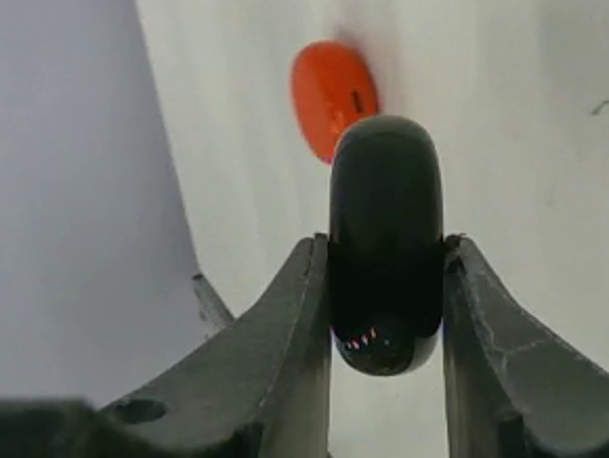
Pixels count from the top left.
1. I want to know how far the surface at [250, 192] is from the camera. A rough figure will do.
about 54 cm
2. The surface at [3, 38] is how far from the camera? A rough figure will do.
about 73 cm
3. What's the length of the vector from the surface at [74, 15] to the surface at [196, 9]? A rough figure will do.
about 26 cm
